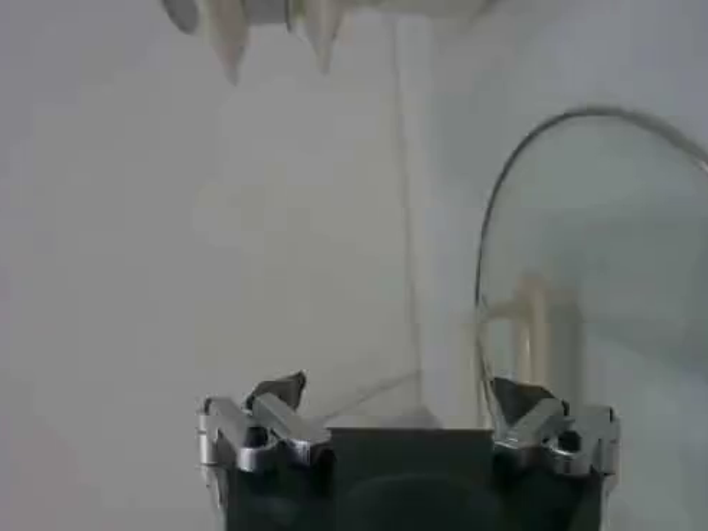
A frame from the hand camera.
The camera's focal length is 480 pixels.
**Point (x=38, y=344) is it farther from camera than point (x=632, y=169)? Return JSON.**
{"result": true}

**Find how much deeper point (x=221, y=295) is than point (x=457, y=336) in this image. (Unit: mm) Return JSON.**
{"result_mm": 111}

**Is the camera closer to point (x=570, y=267) than to point (x=676, y=368)? Return JSON.**
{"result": false}

